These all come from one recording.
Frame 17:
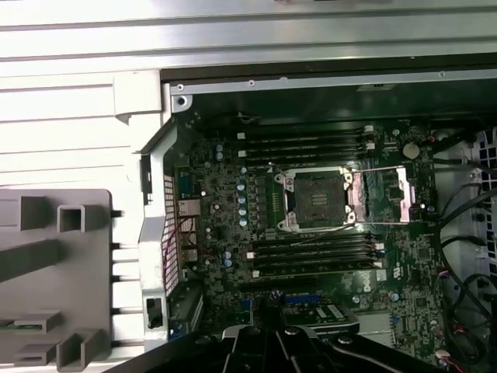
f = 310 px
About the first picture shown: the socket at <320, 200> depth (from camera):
364 mm.
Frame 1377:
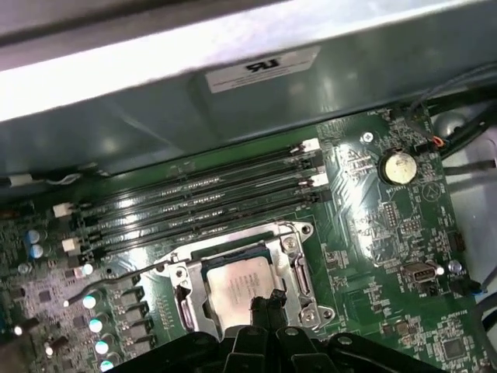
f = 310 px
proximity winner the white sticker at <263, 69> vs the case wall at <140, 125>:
The white sticker.
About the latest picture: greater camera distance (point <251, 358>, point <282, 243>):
Point <282, 243>.
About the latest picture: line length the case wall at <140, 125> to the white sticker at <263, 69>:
50 mm.
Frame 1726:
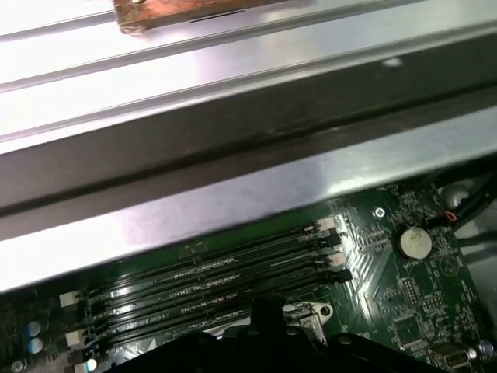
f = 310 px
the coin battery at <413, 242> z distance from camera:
190 mm.
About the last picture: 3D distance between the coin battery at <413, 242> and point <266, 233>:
92 mm.
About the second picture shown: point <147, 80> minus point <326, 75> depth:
-31 mm.
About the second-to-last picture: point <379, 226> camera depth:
197 mm.
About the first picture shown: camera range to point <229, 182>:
363 mm.
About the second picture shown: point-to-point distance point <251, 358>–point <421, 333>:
162 mm.
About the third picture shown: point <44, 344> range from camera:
172 mm.
